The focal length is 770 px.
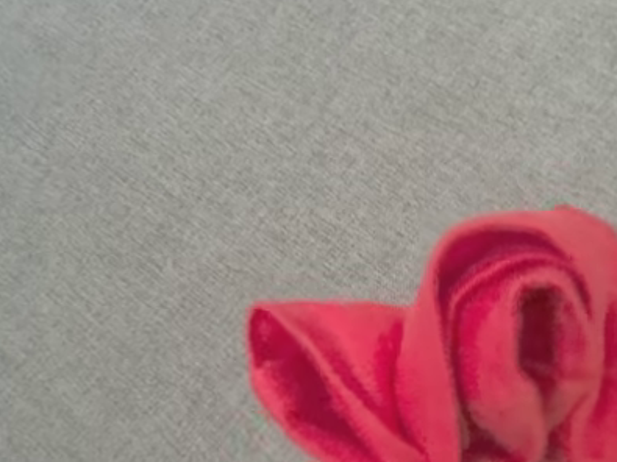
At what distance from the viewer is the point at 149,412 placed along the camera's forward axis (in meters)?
0.22

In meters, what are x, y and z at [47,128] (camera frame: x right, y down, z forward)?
(-0.090, -0.034, 0.289)

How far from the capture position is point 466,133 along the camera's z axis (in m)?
0.22

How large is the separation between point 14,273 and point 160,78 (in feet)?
0.27

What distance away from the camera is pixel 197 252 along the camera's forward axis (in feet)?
0.78

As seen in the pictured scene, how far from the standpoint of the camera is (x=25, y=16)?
32.7 cm

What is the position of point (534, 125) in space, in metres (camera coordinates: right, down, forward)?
(0.064, -0.030, 0.217)

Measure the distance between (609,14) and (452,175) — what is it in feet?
0.23

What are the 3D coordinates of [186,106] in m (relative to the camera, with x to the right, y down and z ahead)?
(-0.040, -0.040, 0.268)

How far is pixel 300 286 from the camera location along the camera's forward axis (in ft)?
0.72

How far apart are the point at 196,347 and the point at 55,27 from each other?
0.16 metres

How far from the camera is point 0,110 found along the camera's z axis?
30.5 centimetres

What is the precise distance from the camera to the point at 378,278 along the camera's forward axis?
0.21 meters

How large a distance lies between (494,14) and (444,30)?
0.02 metres

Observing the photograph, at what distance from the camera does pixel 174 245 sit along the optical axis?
24.3 cm

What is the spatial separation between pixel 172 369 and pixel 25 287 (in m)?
0.07

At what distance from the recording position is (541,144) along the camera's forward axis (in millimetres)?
213

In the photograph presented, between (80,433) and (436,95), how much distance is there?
144mm
